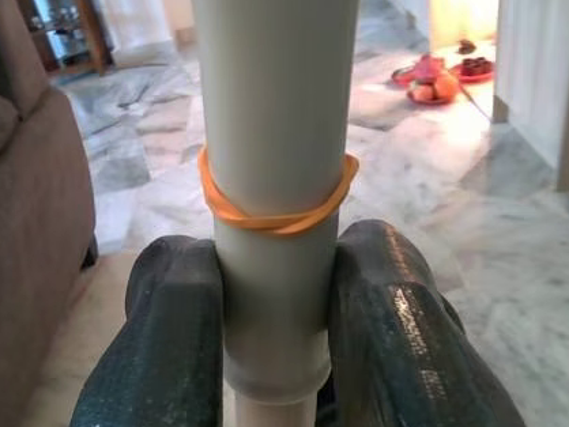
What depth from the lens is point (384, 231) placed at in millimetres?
99

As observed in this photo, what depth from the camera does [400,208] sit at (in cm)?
139.1

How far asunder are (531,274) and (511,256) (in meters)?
0.06

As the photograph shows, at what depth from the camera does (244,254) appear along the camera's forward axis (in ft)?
0.28

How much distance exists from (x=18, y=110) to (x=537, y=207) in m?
1.13

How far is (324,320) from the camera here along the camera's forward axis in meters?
0.10

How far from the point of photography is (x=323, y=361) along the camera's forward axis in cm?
10.6

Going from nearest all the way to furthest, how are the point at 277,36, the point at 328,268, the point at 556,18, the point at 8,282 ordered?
the point at 277,36 < the point at 328,268 < the point at 8,282 < the point at 556,18

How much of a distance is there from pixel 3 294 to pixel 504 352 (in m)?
0.85

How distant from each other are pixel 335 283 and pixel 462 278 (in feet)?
3.71

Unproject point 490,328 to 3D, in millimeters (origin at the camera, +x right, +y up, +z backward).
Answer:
(371, -209, -1041)

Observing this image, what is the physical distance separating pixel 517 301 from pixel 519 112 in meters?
0.60

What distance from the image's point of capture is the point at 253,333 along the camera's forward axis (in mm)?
95

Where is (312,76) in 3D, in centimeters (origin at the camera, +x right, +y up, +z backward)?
(0.3, 1.7, -7.0)

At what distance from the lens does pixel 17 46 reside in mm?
1059

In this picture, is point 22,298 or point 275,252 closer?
point 275,252

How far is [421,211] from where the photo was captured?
136.7 centimetres

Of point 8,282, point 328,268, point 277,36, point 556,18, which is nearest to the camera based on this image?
point 277,36

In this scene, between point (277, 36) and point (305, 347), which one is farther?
point (305, 347)

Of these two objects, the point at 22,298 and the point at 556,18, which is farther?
the point at 556,18

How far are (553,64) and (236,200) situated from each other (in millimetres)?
1373

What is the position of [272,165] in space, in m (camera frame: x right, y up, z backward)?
(-0.002, 0.006, -0.075)

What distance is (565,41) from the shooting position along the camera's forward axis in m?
1.21
